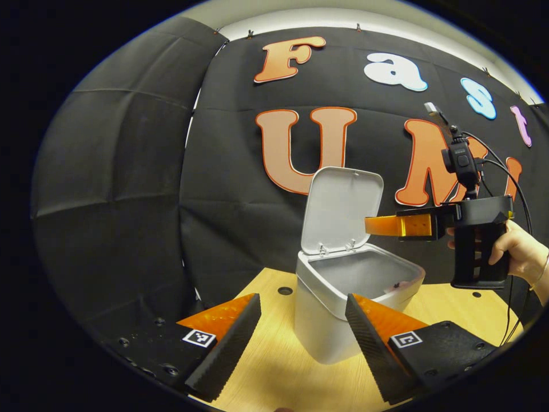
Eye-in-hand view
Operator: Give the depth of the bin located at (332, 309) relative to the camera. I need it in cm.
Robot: Around 25 cm.
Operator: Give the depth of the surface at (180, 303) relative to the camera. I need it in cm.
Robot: Around 69 cm.
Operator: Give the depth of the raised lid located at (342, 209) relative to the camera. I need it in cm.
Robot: Around 41 cm.
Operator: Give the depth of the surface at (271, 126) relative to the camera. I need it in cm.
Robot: Around 62 cm.
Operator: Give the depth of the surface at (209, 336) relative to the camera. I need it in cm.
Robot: Around 7 cm.
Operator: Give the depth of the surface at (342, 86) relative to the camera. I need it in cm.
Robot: Around 50 cm.
